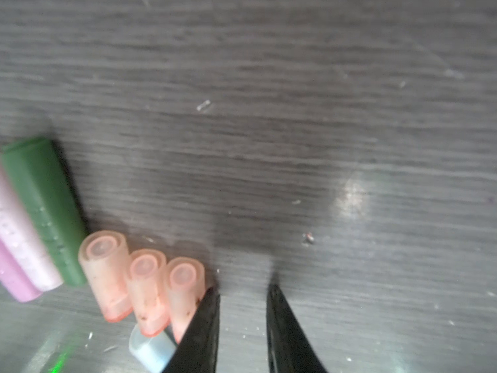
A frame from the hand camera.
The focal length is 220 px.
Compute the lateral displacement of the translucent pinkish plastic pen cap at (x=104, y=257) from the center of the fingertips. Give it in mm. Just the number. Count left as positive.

+49

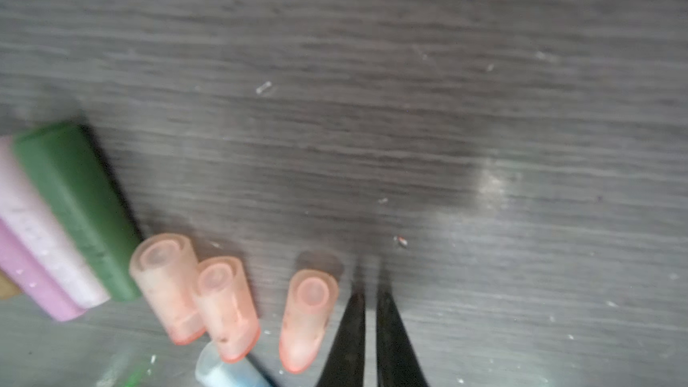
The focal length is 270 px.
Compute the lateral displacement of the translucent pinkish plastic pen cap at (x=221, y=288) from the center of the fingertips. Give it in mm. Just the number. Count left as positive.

+45

